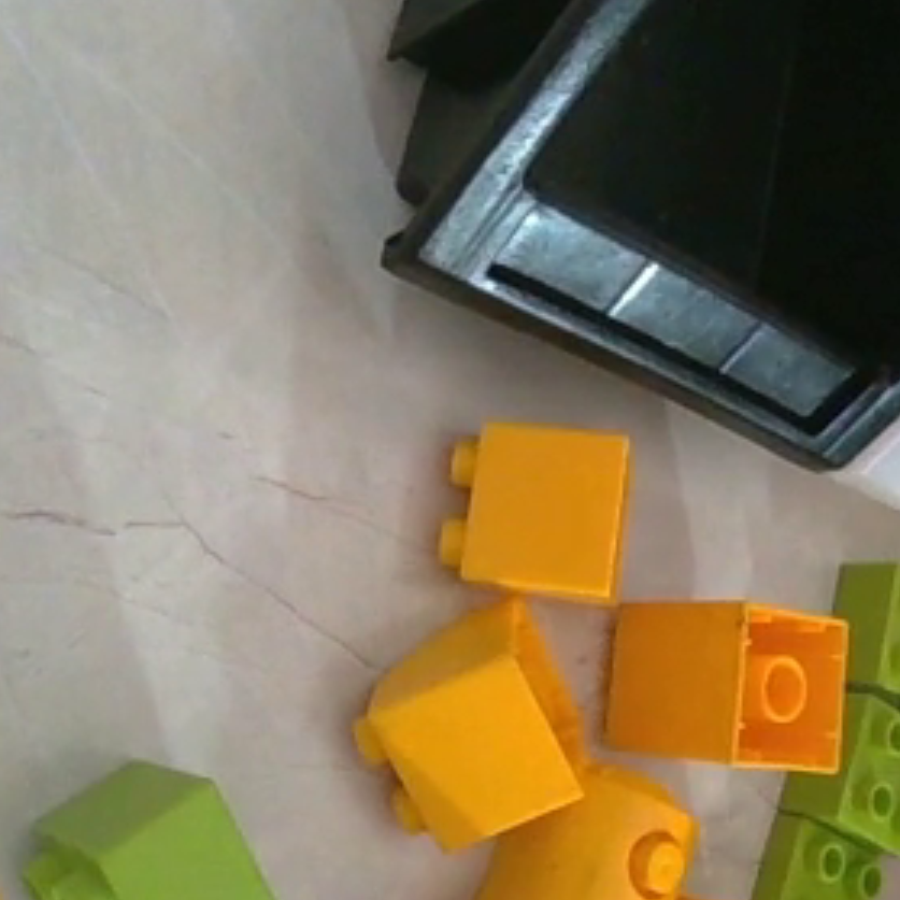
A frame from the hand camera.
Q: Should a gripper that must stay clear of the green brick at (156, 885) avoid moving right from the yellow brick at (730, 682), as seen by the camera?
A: No.
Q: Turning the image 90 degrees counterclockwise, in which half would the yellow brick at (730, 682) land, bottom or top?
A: Top.
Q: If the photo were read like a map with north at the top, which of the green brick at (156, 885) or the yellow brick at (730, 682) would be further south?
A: The green brick.
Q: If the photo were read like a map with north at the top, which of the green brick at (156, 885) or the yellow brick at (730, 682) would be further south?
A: The green brick.
